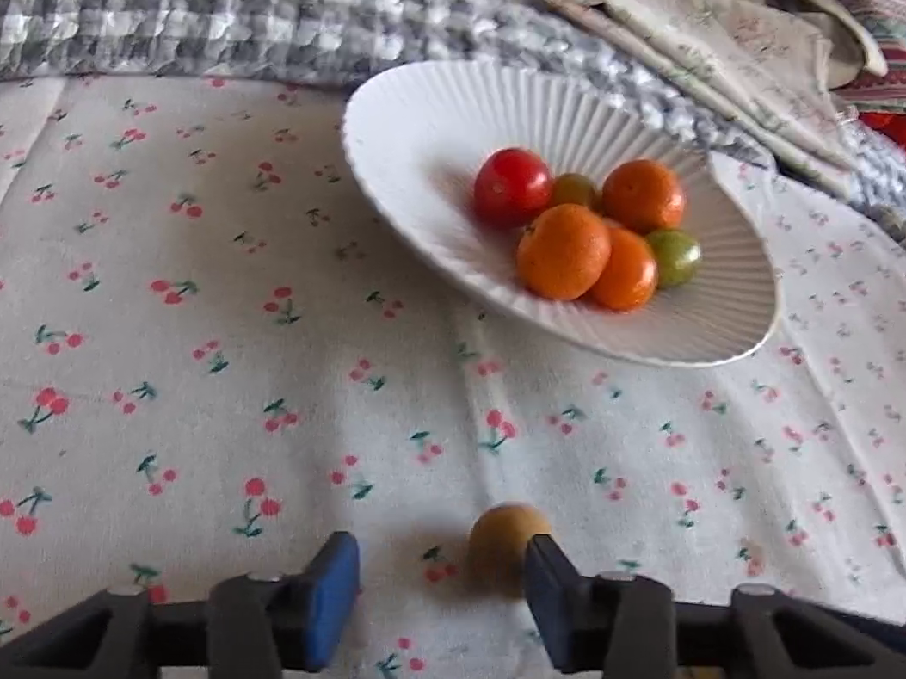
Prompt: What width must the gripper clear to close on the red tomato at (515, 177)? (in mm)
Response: approx. 35 mm

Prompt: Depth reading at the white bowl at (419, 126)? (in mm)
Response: approx. 290 mm

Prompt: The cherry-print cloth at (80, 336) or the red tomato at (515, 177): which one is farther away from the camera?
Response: the red tomato

